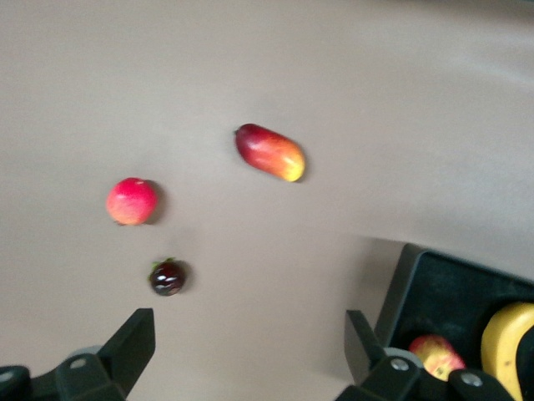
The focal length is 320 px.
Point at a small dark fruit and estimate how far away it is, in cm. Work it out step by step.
Position in the image: (168, 278)
Edges: (154, 289), (182, 267)
Span in the image = sqrt((182 - 154)^2 + (289 - 267)^2) = 36 px
Actual span: about 5.8 cm
Distance = focal length * actual span / span in the image = 320 * 5.8 / 36 = 51.6 cm
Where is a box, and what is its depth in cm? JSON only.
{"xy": [434, 285], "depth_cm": 51.6}
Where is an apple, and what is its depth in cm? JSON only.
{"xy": [438, 355], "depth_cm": 46.0}
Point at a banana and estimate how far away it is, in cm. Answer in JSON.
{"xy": [509, 342], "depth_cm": 46.6}
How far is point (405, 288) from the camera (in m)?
0.437
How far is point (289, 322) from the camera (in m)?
0.560
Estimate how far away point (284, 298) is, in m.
0.558
